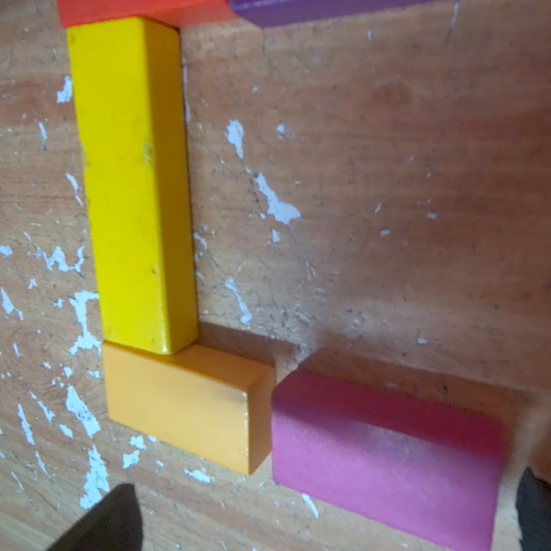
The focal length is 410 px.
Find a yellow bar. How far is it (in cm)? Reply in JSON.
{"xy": [125, 53], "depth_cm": 11.1}
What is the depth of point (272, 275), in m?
0.123
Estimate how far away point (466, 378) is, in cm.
10.5
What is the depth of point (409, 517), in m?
0.103
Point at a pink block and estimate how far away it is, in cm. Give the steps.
Position in the image: (396, 458)
Edges: (272, 427), (497, 492)
Span in pixels = sqrt((497 - 272)^2 + (492 - 427)^2) = 234 px
True span ≈ 5.8 cm
Depth = focal length * true span / span in pixels = 410 * 5.8 / 234 = 10.2 cm
